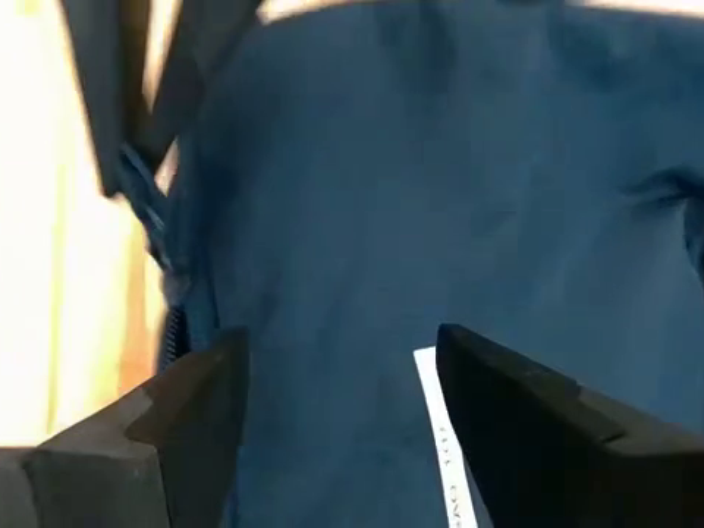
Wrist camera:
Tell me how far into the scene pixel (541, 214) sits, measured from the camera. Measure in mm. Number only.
288
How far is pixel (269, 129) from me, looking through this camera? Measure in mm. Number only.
260
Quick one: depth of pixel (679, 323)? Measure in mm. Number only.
291
